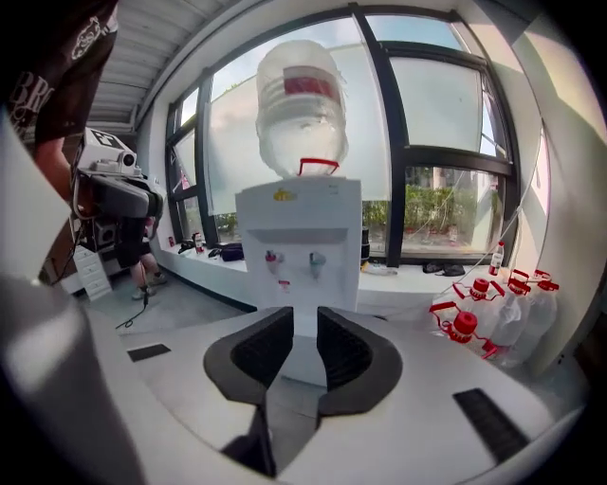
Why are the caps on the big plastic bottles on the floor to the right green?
Those caps are actually red, not green.
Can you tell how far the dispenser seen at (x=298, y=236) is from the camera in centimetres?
32.1cm.
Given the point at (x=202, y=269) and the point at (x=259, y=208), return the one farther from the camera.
The point at (x=202, y=269).
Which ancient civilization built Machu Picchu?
The Inca
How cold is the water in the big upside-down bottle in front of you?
I can't tell from a photo.
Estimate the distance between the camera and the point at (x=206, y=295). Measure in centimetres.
119.5cm.
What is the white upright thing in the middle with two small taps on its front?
It is a water dispenser.
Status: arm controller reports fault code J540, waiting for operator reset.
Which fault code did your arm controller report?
J540
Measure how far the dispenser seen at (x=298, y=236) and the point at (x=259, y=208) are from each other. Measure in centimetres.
11.3cm.
